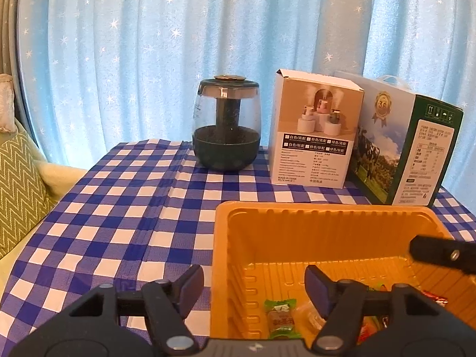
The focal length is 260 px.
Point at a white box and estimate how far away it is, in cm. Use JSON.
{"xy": [313, 131], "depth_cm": 39.1}
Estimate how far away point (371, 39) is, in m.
0.545
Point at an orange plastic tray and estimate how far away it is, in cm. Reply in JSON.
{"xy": [324, 210], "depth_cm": 26.1}
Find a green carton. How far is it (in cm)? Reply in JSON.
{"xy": [406, 142], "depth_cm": 31.7}
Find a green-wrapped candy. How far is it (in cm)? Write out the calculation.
Pixel: (281, 318)
Edge pixels: (267, 321), (293, 318)
Apparent size = sqrt((293 - 267)^2 + (321 - 318)^2) = 26 px
True size: about 2.3 cm
Depth = focal length * true size / apparent size = 260 * 2.3 / 26 = 23.0 cm
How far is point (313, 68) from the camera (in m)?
0.546
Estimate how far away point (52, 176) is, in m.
0.782
